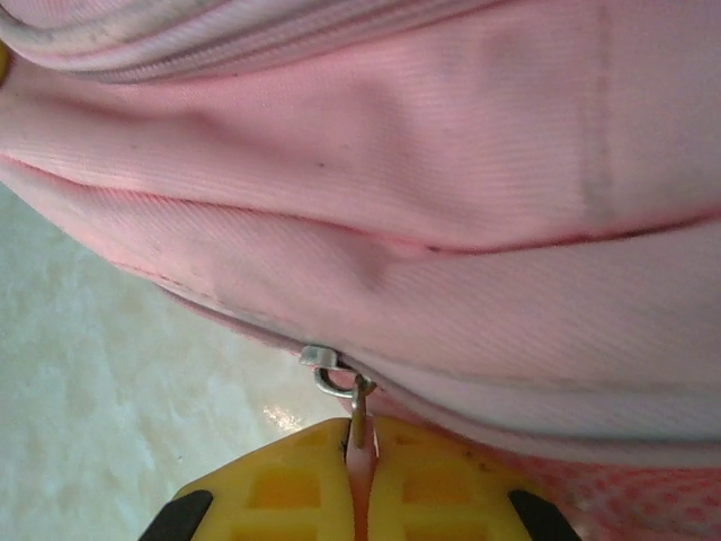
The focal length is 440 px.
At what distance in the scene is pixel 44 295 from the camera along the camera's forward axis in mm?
235

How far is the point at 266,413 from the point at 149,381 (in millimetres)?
64

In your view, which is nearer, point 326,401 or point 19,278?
point 326,401

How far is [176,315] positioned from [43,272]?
0.10 metres

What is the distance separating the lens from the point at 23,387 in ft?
0.75

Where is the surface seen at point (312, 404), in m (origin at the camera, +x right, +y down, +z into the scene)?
(-0.018, 0.048, 0.159)

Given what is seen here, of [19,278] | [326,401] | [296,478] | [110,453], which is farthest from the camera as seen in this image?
[19,278]

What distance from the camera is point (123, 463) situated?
191mm

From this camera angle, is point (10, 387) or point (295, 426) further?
point (10, 387)

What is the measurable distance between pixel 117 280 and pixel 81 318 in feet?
0.10

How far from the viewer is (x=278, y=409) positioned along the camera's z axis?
0.539 ft

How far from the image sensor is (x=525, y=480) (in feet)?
0.22

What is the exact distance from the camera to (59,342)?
223mm

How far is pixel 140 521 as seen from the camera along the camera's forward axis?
0.18 metres

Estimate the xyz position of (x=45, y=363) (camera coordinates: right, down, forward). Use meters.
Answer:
(-0.163, 0.048, 0.224)

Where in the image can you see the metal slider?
[325, 373]

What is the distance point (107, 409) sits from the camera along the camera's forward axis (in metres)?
0.20

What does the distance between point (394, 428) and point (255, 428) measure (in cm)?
10.0
